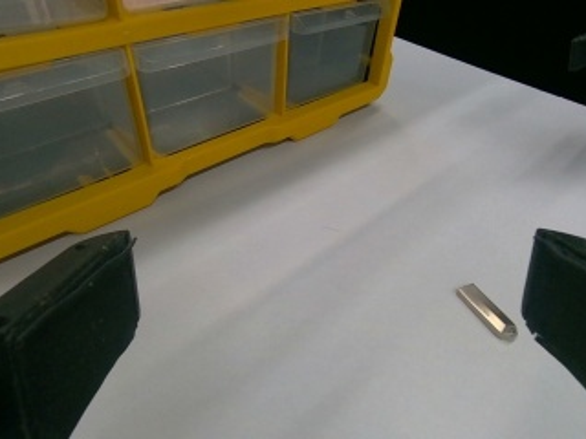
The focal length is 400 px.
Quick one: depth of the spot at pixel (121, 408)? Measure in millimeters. Roughly 174 millimeters from the viewpoint.
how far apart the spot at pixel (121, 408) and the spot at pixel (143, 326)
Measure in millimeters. Somewhere around 43 millimeters.
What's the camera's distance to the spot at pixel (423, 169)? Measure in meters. Estimated at 0.335 meters.
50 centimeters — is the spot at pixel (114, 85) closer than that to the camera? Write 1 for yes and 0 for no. 1
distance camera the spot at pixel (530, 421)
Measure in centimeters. Roughly 18.5 centimeters from the viewpoint.
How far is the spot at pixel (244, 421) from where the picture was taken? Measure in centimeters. Its depth is about 17.5 centimeters.
